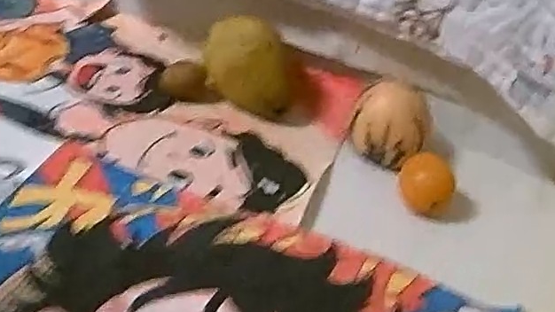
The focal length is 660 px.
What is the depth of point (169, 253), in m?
0.32
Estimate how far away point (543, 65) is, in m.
0.34
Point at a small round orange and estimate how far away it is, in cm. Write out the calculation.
Pixel: (424, 177)
Endpoints: (412, 155), (439, 208)
Size in the image = sqrt((439 - 412)**2 + (208 - 155)**2) = 59 px
Real size ~ 3.4 cm
Distance = focal length * real size / size in the image = 660 * 3.4 / 59 = 38.0 cm
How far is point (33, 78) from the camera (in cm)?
43.1
